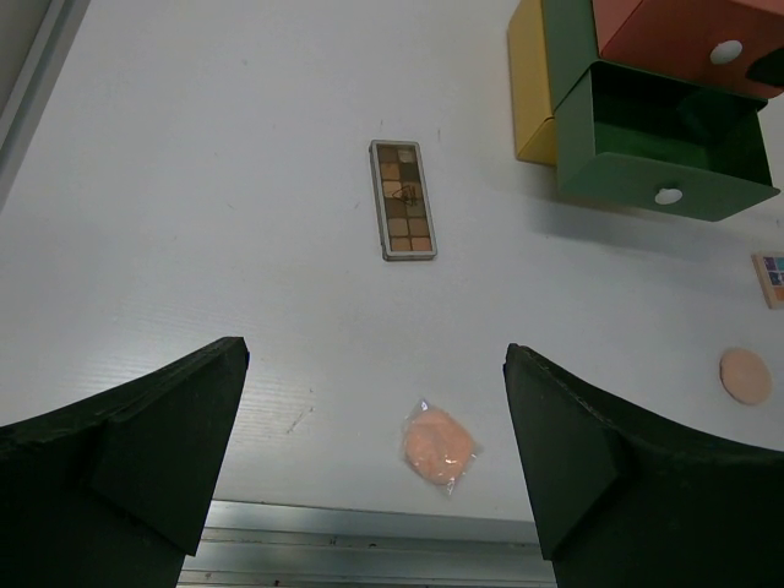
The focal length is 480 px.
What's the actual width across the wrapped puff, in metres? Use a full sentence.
The wrapped puff is roughly 0.063 m across.

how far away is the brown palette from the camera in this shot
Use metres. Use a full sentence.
The z-distance from the camera to the brown palette is 0.471 m.

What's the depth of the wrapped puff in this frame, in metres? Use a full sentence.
The image puts the wrapped puff at a depth of 0.403 m.

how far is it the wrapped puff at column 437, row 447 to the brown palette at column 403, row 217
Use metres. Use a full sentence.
The distance of the wrapped puff from the brown palette is about 0.217 m.

